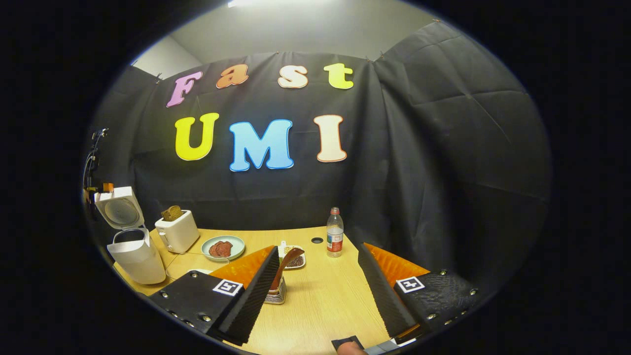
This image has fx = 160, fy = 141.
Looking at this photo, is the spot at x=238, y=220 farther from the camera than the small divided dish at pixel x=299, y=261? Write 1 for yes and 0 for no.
1

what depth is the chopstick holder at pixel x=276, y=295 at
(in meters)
0.300m.

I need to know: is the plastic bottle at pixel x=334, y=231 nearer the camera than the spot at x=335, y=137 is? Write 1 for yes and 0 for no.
1

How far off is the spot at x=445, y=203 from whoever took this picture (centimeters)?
53.1cm.

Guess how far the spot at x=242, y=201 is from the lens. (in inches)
32.8in.

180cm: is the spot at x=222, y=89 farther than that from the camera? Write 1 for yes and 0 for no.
0

